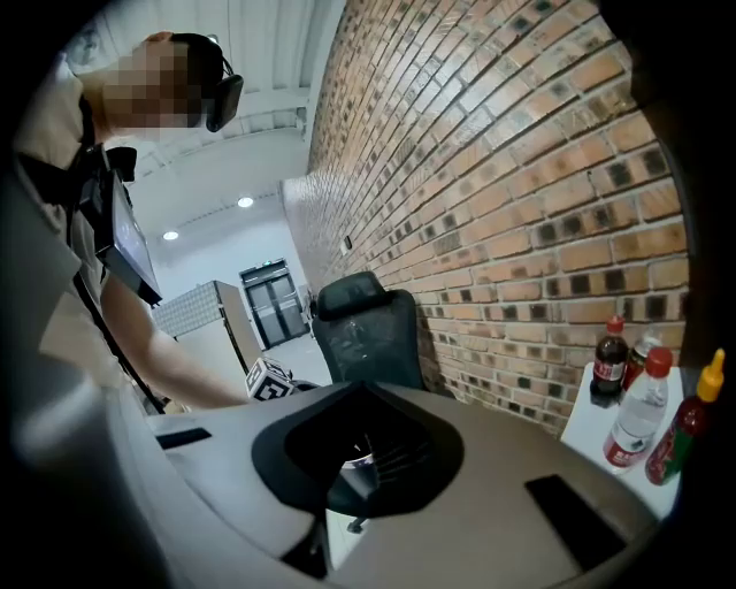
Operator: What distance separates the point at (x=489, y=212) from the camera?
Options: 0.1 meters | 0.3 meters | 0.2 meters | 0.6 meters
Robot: 0.3 meters
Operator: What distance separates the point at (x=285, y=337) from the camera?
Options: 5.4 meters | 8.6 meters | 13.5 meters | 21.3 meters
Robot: 5.4 meters
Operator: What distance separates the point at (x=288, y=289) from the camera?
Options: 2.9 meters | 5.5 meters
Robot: 5.5 meters
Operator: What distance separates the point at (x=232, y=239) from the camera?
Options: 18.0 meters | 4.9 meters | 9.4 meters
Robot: 4.9 meters
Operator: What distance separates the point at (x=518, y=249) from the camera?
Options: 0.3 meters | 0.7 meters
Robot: 0.3 meters
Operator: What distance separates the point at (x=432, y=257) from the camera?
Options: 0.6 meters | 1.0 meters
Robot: 0.6 meters
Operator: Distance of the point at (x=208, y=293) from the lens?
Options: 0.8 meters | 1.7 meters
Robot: 1.7 meters
